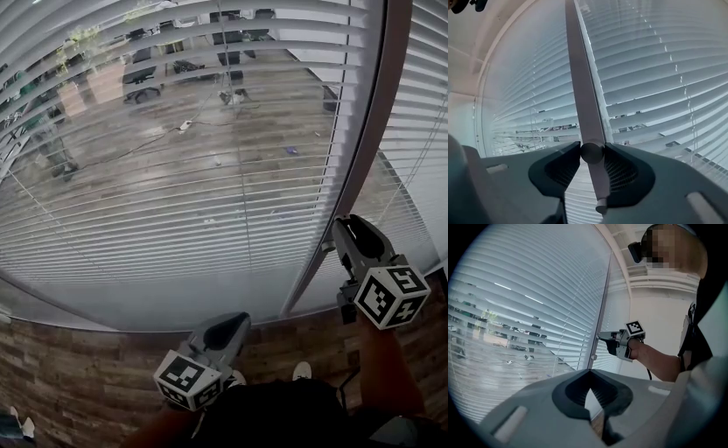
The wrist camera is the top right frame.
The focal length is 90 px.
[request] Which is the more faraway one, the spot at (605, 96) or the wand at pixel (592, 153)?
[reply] The spot at (605, 96)
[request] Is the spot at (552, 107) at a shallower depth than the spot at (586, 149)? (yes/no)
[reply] No
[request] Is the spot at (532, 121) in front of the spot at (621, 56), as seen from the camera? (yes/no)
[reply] No
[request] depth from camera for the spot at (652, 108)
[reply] 0.118 metres
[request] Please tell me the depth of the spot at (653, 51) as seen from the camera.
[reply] 0.114 metres
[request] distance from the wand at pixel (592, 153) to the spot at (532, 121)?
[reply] 0.217 metres
